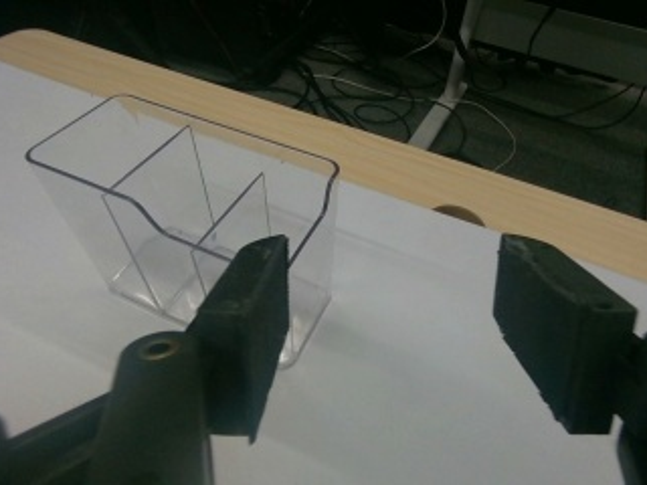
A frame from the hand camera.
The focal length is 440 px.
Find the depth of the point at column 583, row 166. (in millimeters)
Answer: Roughly 1398 mm.
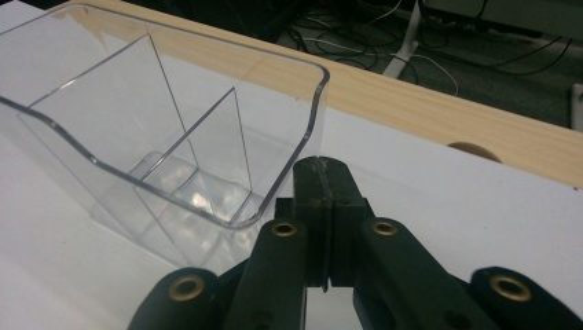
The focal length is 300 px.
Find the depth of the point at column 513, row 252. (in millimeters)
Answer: Roughly 164 mm.
